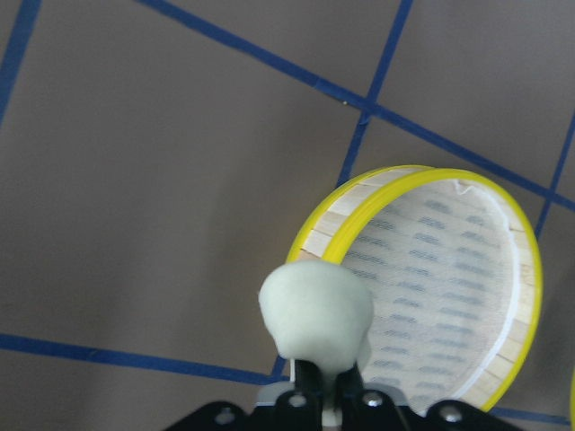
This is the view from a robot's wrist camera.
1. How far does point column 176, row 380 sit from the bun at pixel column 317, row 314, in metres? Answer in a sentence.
A string stretched from the bun at pixel column 317, row 314 to point column 176, row 380 would measure 0.207 metres.
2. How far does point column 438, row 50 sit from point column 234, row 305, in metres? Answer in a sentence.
A string stretched from point column 234, row 305 to point column 438, row 50 would measure 0.279 metres.
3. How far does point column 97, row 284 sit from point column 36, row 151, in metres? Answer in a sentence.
A string stretched from point column 36, row 151 to point column 97, row 284 would measure 0.094 metres.
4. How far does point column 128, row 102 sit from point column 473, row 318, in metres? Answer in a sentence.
A string stretched from point column 473, row 318 to point column 128, row 102 would measure 0.334 metres.
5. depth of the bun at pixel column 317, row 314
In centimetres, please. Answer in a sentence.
The bun at pixel column 317, row 314 is at a depth of 15.0 centimetres.
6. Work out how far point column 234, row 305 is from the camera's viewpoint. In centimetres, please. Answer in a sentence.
The distance from the camera to point column 234, row 305 is 32.2 centimetres.
